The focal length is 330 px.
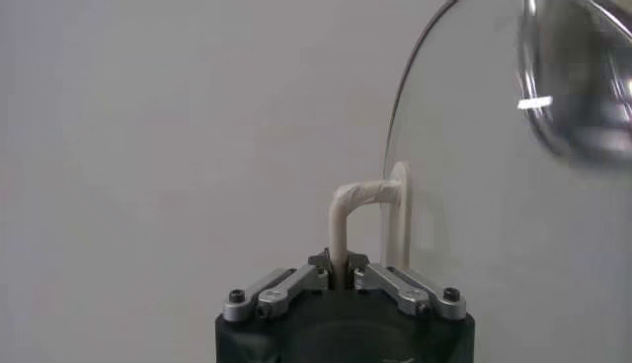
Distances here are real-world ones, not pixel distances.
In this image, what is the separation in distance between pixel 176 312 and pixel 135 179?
0.217 m

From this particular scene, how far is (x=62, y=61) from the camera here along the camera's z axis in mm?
529

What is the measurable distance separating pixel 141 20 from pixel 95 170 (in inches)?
10.27

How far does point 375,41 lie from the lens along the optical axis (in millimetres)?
515

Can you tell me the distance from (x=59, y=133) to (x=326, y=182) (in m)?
0.441

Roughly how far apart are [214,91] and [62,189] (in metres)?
0.290

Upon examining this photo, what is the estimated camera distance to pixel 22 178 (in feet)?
1.700

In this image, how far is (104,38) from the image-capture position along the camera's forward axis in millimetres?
535

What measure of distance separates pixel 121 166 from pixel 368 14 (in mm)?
465

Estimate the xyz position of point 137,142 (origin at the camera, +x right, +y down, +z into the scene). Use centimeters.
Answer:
(-28.6, -7.1, 52.0)

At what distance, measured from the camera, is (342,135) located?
1.642 ft

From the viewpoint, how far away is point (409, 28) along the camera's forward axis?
0.512 m

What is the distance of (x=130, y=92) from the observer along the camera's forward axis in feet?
1.735

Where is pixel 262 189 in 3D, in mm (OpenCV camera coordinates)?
(-83, 5, 500)

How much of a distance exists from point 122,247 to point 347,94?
422mm

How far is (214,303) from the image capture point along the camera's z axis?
1.598 feet

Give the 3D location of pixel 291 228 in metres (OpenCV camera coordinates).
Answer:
(-0.037, 0.062, 0.491)

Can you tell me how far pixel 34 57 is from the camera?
530mm
